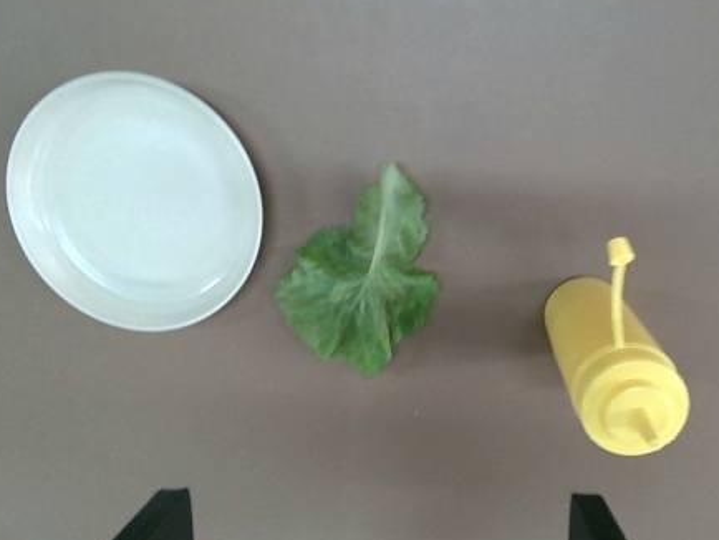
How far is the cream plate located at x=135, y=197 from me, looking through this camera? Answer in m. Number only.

0.506

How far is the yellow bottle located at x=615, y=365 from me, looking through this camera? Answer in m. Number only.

0.362

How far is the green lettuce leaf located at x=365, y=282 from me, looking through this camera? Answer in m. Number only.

0.502

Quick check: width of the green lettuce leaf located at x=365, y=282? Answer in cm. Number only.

14.4

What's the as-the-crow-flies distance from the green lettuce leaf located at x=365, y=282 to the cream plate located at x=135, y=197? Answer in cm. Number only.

19.5

